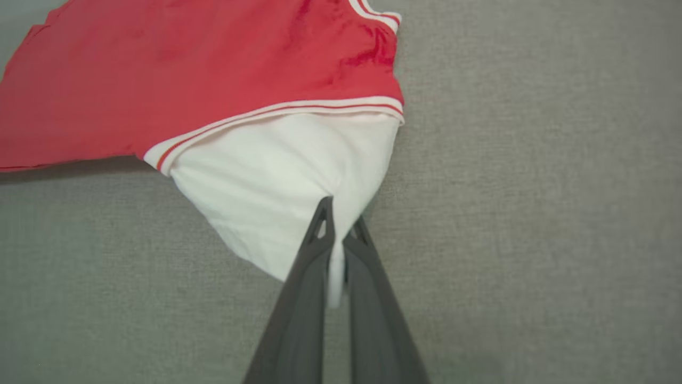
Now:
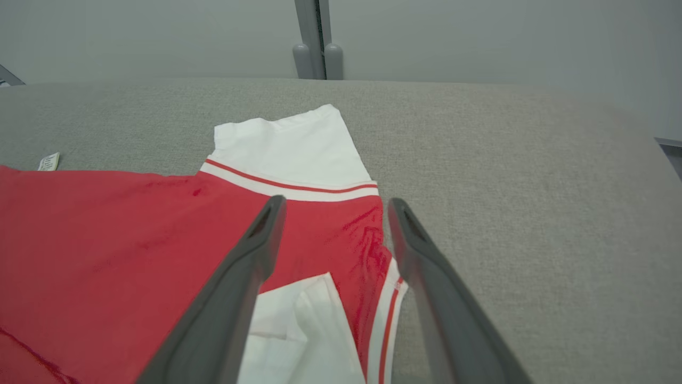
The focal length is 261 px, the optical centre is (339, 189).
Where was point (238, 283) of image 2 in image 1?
on the gripper
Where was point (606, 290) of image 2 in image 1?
[598, 40]
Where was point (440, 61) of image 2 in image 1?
out of view
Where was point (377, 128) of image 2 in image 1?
out of view
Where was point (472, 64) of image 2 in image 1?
out of view
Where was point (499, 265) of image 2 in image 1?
[484, 31]
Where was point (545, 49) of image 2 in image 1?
out of view
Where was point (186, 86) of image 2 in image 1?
out of view
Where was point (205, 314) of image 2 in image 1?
on the gripper
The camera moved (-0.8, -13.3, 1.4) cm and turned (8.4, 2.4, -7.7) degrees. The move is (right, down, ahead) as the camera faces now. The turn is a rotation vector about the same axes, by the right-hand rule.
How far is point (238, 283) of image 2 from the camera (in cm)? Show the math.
Match in image 1: it moves with the camera, so can't triangulate
Depth ~ 6.8 cm
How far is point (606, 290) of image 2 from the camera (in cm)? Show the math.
Match in image 1: (598, 40)
Lens distortion: too large to triangulate
Depth ~ 18.6 cm
